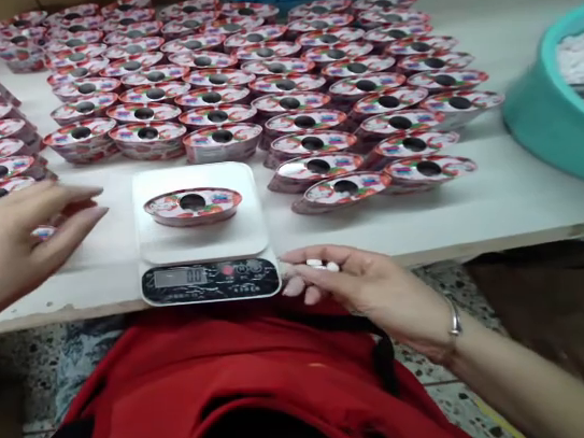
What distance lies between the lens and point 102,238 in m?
0.353

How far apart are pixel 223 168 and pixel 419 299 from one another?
0.781ft

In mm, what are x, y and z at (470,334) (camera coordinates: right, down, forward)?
(101, 91, 270)

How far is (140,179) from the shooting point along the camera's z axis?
36.1 centimetres

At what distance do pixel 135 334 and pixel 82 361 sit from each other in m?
0.075

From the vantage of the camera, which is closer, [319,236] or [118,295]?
[118,295]

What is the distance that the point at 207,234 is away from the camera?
355mm

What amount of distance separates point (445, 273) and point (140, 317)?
38.53 inches

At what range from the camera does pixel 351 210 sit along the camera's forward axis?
0.434 m

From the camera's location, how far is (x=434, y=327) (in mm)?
270

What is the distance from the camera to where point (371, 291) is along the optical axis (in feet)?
0.945

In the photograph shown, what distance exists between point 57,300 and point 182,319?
0.490ft

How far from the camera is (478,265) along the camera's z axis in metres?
1.158

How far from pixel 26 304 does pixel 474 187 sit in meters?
0.557

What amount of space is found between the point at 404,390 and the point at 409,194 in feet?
0.833

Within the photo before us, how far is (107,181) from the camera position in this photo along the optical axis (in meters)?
0.357

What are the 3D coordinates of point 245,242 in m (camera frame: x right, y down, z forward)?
(-0.050, 0.034, 0.369)

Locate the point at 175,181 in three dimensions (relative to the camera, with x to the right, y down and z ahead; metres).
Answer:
(-0.130, -0.055, 0.367)

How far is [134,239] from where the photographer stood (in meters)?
0.358
